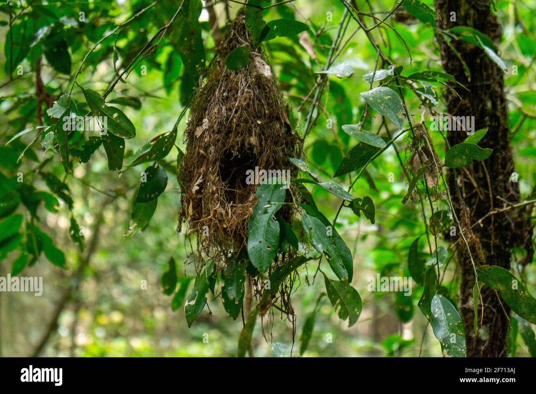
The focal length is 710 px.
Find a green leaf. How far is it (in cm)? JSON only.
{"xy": [264, 224], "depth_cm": 80.5}
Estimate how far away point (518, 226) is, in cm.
110.8
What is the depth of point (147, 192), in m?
0.959
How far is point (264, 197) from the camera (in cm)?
82.9
